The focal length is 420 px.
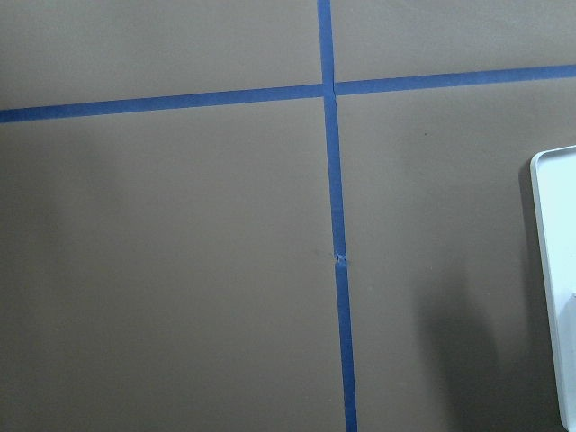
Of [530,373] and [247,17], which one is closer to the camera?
[247,17]

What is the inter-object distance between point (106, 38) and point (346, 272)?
0.257 m

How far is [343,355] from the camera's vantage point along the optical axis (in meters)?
0.342

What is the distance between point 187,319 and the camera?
337mm

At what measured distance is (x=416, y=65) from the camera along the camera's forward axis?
0.319 meters

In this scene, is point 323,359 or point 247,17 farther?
point 323,359

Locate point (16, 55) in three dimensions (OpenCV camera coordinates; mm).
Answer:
(-206, -124, 316)

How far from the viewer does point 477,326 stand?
0.341m

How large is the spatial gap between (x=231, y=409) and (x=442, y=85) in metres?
0.309

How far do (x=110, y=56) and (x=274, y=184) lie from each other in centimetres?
15.8

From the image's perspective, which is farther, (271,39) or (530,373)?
(530,373)

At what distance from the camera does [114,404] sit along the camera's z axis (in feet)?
1.123

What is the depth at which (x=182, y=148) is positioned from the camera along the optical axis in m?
0.324

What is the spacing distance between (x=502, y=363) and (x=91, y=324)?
337mm

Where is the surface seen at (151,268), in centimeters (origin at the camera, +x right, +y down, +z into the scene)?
(-10.9, 4.0, 33.3)

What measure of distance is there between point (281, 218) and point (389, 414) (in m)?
0.187

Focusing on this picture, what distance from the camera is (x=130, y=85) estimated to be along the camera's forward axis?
1.047 feet

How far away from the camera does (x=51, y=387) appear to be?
1.118 feet

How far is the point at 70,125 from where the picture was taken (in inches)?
12.65

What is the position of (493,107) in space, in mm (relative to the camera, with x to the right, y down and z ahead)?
(159, -86, 323)

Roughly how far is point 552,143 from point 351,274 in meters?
0.187
